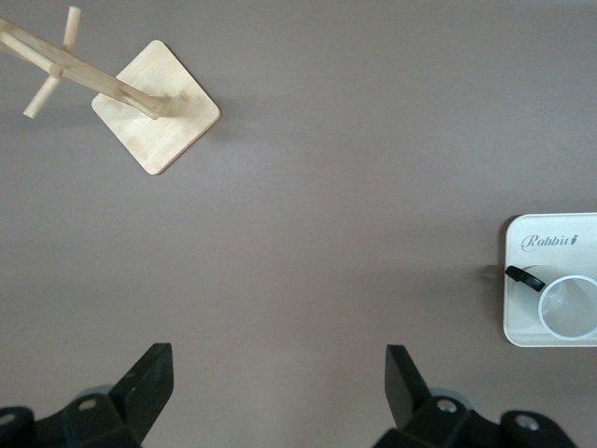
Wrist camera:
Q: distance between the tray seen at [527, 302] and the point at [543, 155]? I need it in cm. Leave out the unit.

23.5

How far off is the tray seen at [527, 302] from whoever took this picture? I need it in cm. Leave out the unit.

56.3

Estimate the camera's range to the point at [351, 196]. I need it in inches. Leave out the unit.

23.5

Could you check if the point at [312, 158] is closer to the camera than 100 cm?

Yes

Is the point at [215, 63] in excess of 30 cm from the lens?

Yes

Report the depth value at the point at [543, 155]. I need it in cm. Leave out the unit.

57.1

